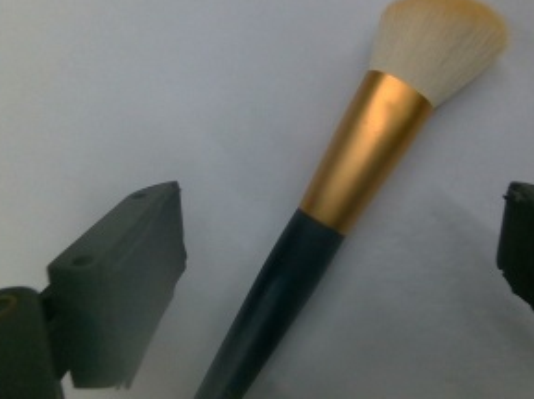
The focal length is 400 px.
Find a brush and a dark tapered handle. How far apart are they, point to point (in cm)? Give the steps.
Brush: at (438, 43), depth ≈ 11.0 cm
Dark tapered handle: at (309, 242), depth ≈ 11.6 cm
Offset in the image plane ≈ 6.6 cm
Depth offset = 11.6 - 11.0 = 0.6 cm
Straight-line distance = √(offset in the image plane² + depth offset²) = √(6.6² + 0.6²) = 6.6 cm
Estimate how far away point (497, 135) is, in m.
0.125
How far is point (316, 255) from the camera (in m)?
0.116
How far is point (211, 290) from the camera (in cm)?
13.2
